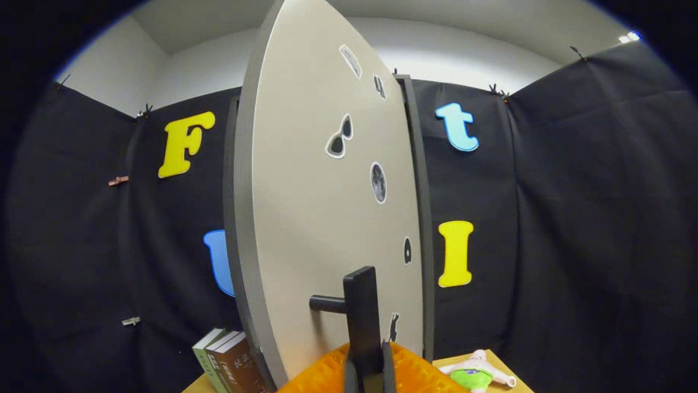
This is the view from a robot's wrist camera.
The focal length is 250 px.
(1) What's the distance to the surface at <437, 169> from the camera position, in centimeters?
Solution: 116 centimeters
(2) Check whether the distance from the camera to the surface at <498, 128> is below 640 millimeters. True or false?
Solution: false
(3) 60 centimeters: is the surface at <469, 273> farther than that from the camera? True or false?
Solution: true
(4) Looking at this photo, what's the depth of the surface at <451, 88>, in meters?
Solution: 1.22 meters
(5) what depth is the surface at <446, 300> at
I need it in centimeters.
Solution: 111 centimeters
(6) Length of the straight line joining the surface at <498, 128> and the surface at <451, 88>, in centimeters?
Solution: 37 centimeters
